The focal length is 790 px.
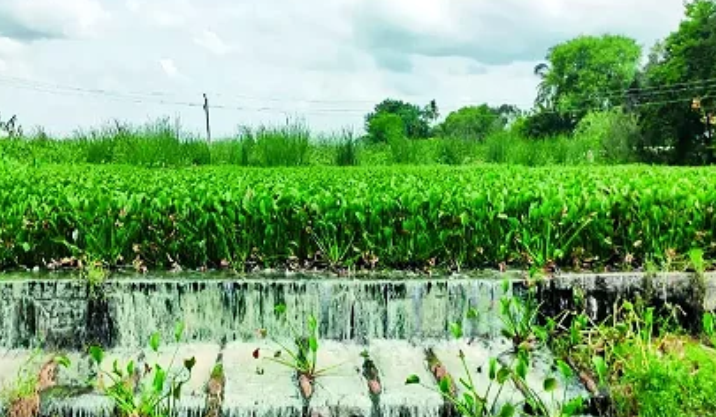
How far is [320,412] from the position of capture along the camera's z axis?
451cm

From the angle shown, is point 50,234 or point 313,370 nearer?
point 313,370

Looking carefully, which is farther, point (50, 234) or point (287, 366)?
point (50, 234)

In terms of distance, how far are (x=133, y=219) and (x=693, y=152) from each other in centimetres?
3655

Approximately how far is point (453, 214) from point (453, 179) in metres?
3.18

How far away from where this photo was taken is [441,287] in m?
5.66

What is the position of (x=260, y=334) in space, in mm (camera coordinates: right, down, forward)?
(-696, 904, 5639)

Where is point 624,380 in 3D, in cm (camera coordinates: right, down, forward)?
(160, 104, 481)

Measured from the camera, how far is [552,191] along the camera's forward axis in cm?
675

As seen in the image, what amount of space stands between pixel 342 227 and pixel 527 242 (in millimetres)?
1495

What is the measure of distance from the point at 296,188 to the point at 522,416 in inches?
121

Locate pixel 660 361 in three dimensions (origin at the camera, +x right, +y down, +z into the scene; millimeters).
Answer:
(1837, 929, 4861)

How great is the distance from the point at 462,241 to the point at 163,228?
2.39 m

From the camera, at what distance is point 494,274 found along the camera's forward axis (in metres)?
6.13

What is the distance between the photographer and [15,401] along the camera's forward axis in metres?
4.49

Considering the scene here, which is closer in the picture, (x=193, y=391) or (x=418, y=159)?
(x=193, y=391)

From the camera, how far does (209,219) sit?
6.21 m

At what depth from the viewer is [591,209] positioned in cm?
639

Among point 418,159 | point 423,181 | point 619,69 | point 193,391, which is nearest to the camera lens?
point 193,391

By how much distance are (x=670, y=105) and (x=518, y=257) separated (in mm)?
34140

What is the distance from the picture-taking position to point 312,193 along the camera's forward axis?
6.67 metres

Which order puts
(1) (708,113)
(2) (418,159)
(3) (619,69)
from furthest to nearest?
(3) (619,69), (1) (708,113), (2) (418,159)

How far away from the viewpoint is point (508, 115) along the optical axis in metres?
68.5
